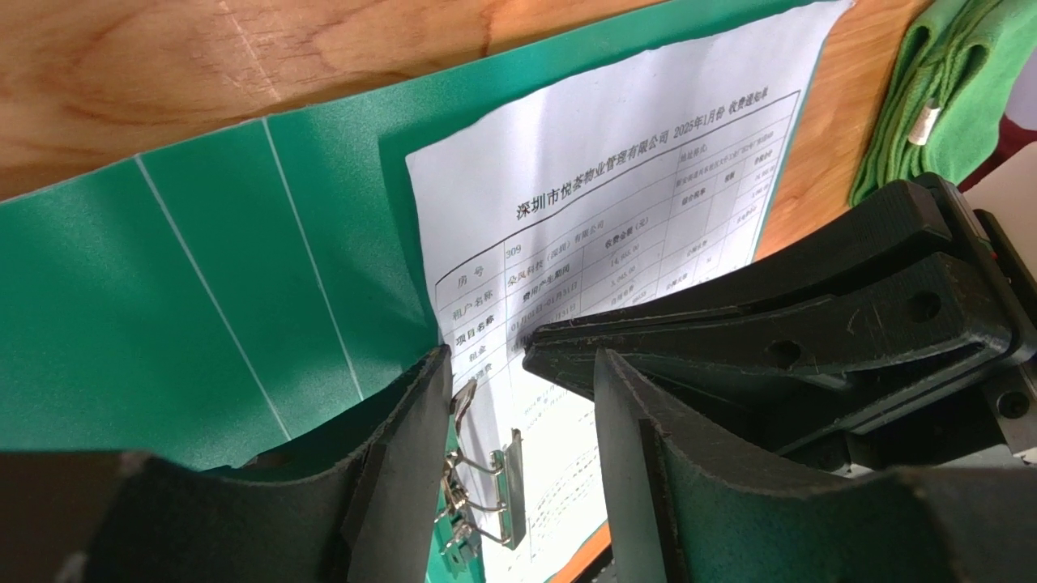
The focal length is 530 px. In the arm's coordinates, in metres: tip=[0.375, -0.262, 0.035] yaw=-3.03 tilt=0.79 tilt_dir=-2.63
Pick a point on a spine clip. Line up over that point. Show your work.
Spine clip: at (514, 491)
Going straight down, the gripper lands at: (475, 328)
Gap right in the picture ~ 0.015 m
Gap up in the picture ~ -0.095 m
Picture right, in the arm's axes = (cos(yaw), sin(yaw)) = (cos(-3.03), sin(-3.03)) = (-0.994, -0.111)
Picture up, in the arm's axes = (-sin(yaw), cos(yaw)) = (0.111, -0.994)
Move = gap right * picture right + gap up * picture up = 0.015 * (-0.994, -0.111) + (-0.095) * (0.111, -0.994) = (-0.025, 0.093) m
Target = tip + move = (0.375, -0.262) + (-0.025, 0.093) = (0.350, -0.169) m
Distance to move = sqrt((-0.025)**2 + 0.093**2) = 0.096 m
Lined up before the move (within 0.02 m)? 0.096 >= 0.02, so no
